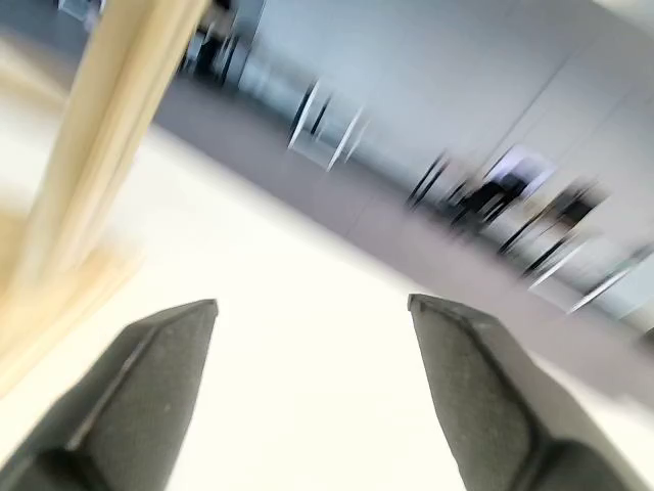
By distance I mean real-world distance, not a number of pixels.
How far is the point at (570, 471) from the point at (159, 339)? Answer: 8.0 cm
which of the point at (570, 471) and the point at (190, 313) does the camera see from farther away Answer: the point at (190, 313)
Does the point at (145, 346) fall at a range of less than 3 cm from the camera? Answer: nope
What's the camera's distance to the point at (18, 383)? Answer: 18.1 cm
